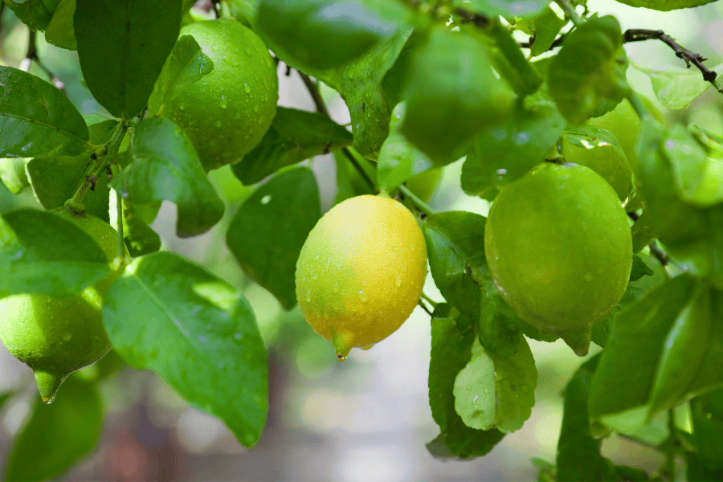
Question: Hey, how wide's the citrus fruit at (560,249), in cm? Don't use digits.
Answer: Six centimetres.

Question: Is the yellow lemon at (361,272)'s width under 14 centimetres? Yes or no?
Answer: Yes.

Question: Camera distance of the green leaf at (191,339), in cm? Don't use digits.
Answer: Thirty-three centimetres.

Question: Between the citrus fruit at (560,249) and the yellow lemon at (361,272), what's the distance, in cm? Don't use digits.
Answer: Nine centimetres.

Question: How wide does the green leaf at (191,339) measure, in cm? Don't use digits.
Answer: Four centimetres.

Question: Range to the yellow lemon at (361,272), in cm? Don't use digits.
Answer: Forty centimetres.

